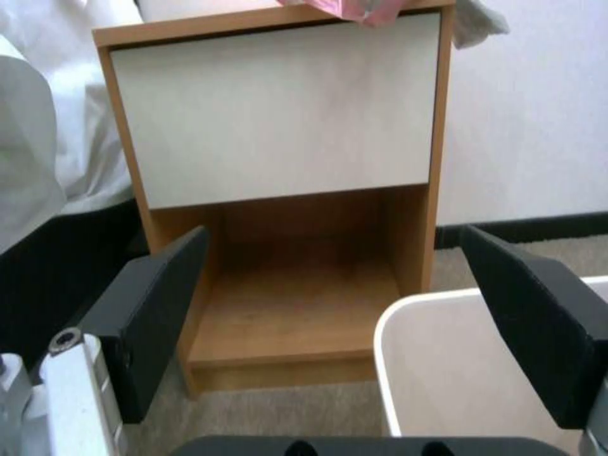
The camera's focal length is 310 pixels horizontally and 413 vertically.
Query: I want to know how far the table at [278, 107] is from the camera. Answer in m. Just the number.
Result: 0.355
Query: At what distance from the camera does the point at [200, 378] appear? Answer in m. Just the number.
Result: 0.526
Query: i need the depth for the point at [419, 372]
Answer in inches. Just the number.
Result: 10.2
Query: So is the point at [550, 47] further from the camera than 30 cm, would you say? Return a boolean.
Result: True
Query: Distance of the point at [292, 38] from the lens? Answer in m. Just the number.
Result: 0.328
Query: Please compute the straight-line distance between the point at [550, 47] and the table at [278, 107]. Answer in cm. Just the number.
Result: 61.7
